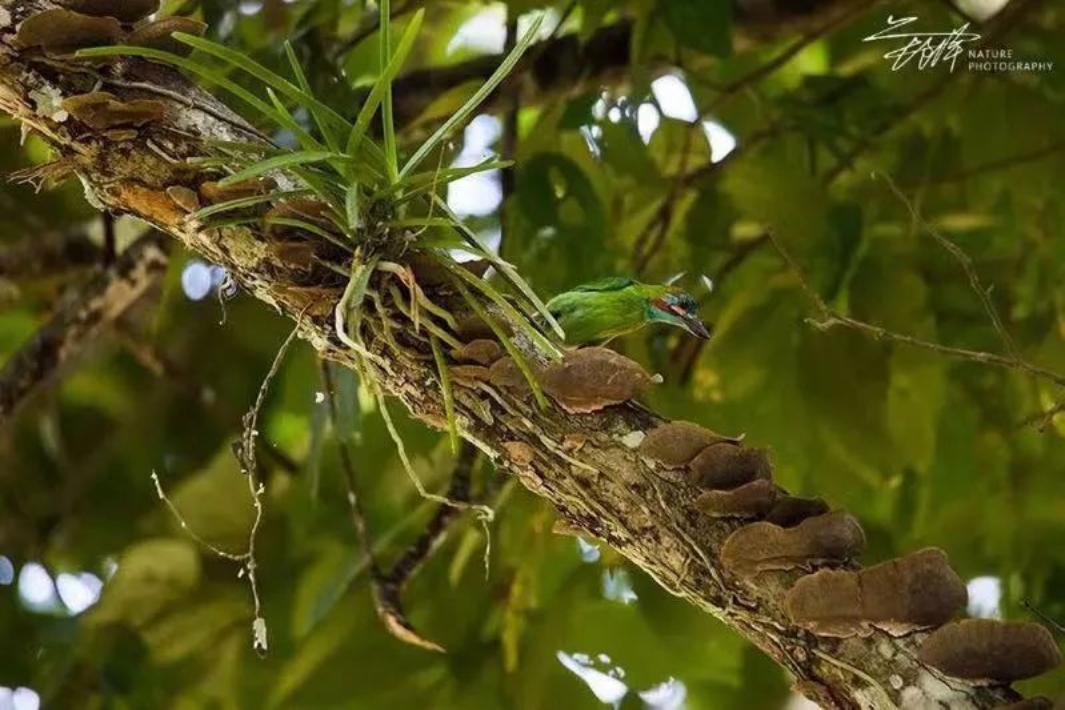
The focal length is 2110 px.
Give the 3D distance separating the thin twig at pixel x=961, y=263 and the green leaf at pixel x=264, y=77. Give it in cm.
42.0 cm.
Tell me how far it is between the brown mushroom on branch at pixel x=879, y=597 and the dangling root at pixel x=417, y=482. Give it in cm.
24.4 cm.
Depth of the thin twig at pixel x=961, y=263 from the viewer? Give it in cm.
119.7 cm.
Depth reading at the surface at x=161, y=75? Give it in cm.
106.8 cm.
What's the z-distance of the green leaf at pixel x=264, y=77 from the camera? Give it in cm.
102.6 cm.
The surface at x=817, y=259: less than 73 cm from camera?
No.
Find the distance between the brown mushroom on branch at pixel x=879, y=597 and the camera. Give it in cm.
95.5 cm.
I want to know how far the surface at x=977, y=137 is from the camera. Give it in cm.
175.5 cm.
